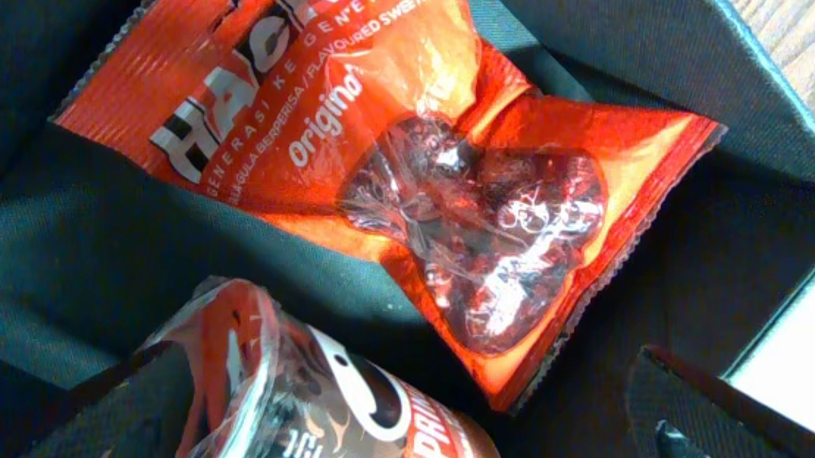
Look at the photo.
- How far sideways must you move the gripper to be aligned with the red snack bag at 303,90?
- 2.3 centimeters to the left
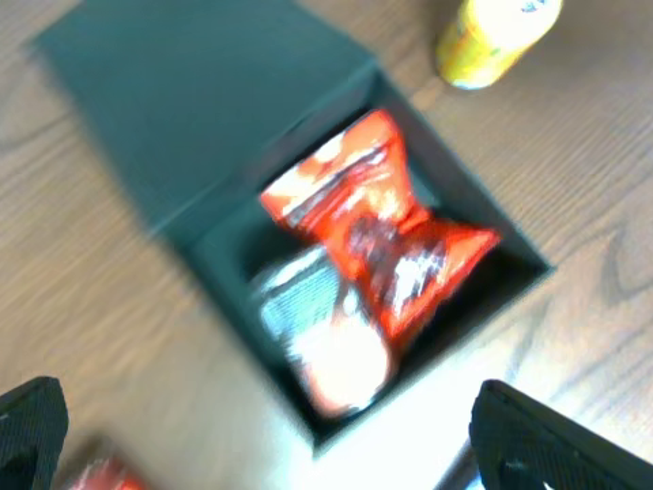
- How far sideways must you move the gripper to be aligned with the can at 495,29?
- 15.4 centimeters to the right
